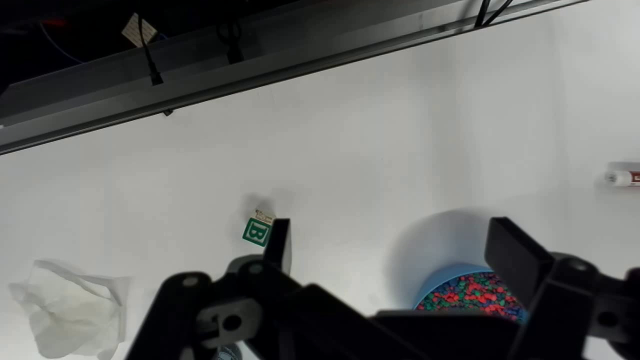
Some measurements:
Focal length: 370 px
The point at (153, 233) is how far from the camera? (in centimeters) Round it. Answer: 47
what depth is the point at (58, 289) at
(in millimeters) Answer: 490
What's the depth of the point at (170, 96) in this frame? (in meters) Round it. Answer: 0.45
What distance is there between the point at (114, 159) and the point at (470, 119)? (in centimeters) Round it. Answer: 43
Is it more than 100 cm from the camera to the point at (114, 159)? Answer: No.
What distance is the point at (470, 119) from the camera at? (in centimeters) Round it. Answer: 43
